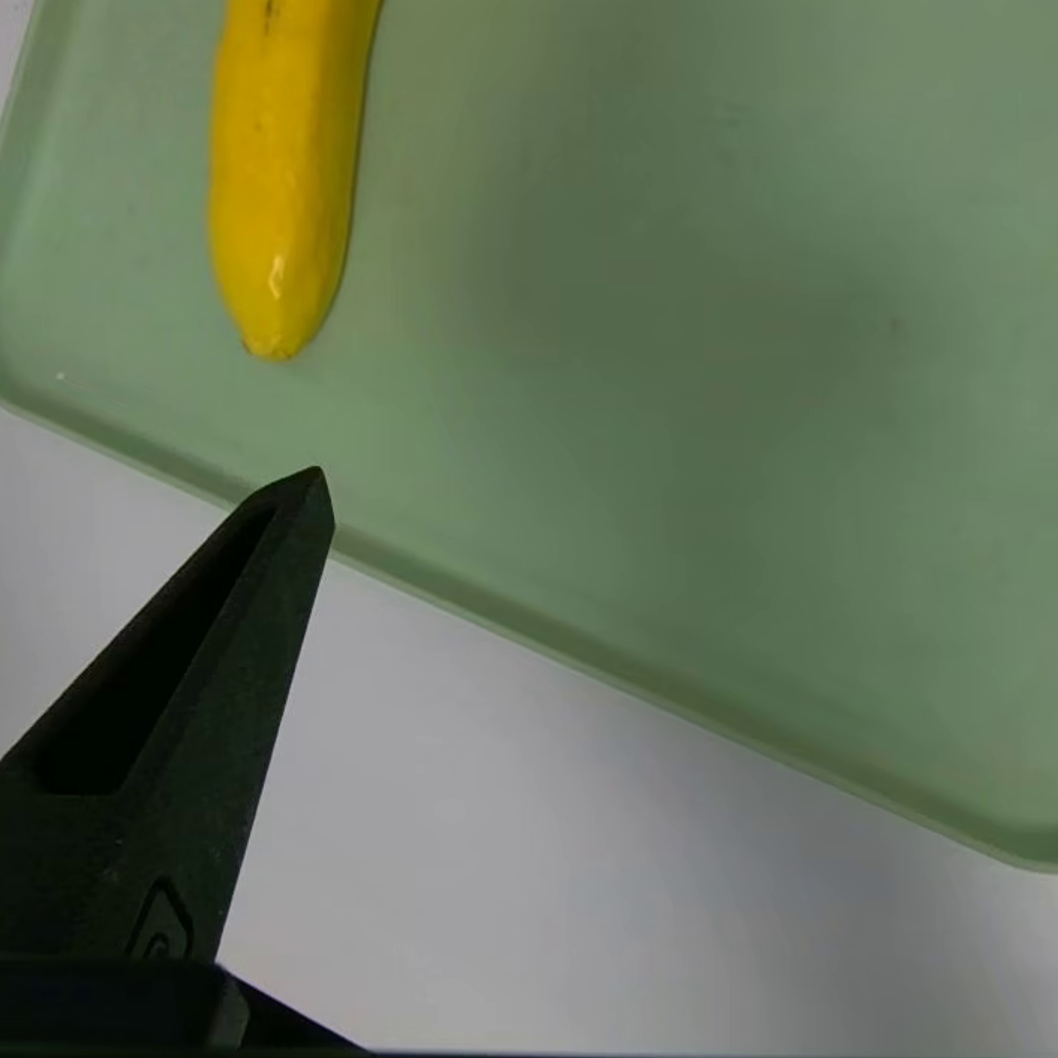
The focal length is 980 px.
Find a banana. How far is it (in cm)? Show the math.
Location: (283, 159)
Edge pixels: (211, 162), (356, 182)
Apparent size = sqrt((356 - 211)^2 + (182 - 162)^2) = 146 px
Real size ≈ 3.8 cm
Distance = focal length * real size / apparent size = 980 * 3.8 / 146 = 25.5 cm
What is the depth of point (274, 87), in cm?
24.8
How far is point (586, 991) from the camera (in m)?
0.280
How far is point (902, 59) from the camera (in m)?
0.246
